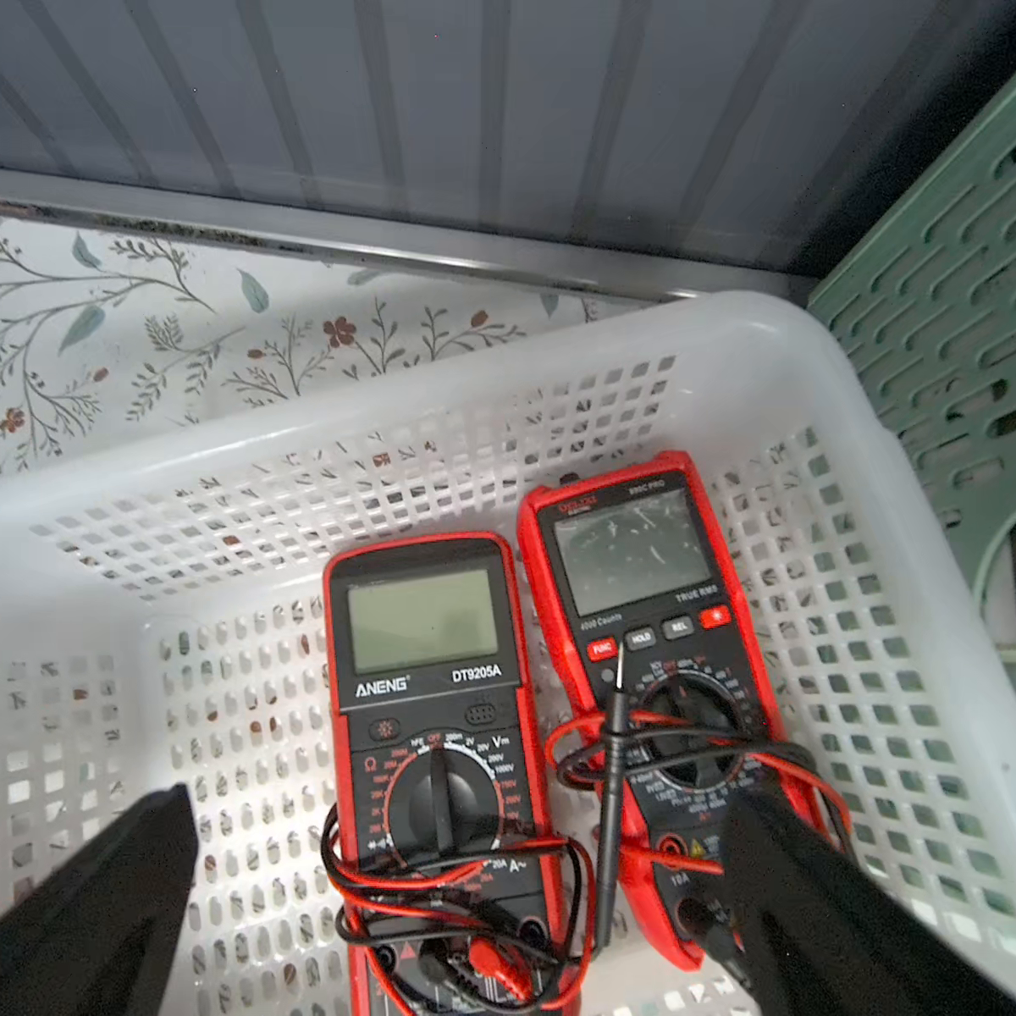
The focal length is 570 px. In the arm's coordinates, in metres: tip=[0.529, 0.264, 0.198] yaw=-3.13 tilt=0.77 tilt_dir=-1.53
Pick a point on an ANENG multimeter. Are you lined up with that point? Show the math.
ANENG multimeter: pixel (432, 703)
Spot straight below the gripper: (479, 748)
Offset right in the image ≈ -0.020 m
Offset up in the image ≈ 0.016 m
Image right, in the arm's axes = (cos(yaw), sin(yaw)) = (cos(-3.13), sin(-3.13)) = (-1.000, -0.012)
Image up, in the arm's axes = (-sin(yaw), cos(yaw)) = (0.012, -1.000)
Move = offset right × image right + offset up × image up = -0.020 × (-1.000, -0.012) + 0.016 × (0.012, -1.000) = (0.020, -0.016) m
New position = tip + move = (0.529, 0.264) + (0.020, -0.016) = (0.549, 0.248) m
Distance to move = √(0.020² + (-0.016)²) = 0.026 m
Lined up (within 0.02 m)? 0.026 ≥ 0.02, so no
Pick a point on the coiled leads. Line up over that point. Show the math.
Coiled leads: pixel (453, 894)
Spot straight below the gripper: (479, 748)
Offset right in the image ≈ -0.011 m
Offset up in the image ≈ -0.048 m
Image right, in the arm's axes = (cos(yaw), sin(yaw)) = (cos(-3.13), sin(-3.13)) = (-1.000, -0.012)
Image up, in the arm's axes = (-sin(yaw), cos(yaw)) = (0.012, -1.000)
Move = offset right × image right + offset up × image up = -0.011 × (-1.000, -0.012) + (-0.048) × (0.012, -1.000) = (0.010, 0.048) m
New position = tip + move = (0.529, 0.264) + (0.010, 0.048) = (0.539, 0.312) m
Distance to move = √(0.010² + 0.048²) = 0.049 m
Lined up to begin with (within 0.02 m)? 0.049 ≥ 0.02, so no
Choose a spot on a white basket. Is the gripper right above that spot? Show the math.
White basket: pixel (291, 422)
Spot straight below the gripper: (479, 748)
Offset right in the image ≈ -0.066 m
Offset up in the image ≈ 0.105 m
Image right, in the arm's axes = (cos(yaw), sin(yaw)) = (cos(-3.13), sin(-3.13)) = (-1.000, -0.012)
Image up, in the arm's axes = (-sin(yaw), cos(yaw)) = (0.012, -1.000)
Move = offset right × image right + offset up × image up = -0.066 × (-1.000, -0.012) + 0.105 × (0.012, -1.000) = (0.067, -0.104) m
New position = tip + move = (0.529, 0.264) + (0.067, -0.104) = (0.596, 0.160) m
Distance to move = √(0.067² + (-0.104)²) = 0.124 m
Lined up (within 0.02 m)? 0.124 ≥ 0.02, so no
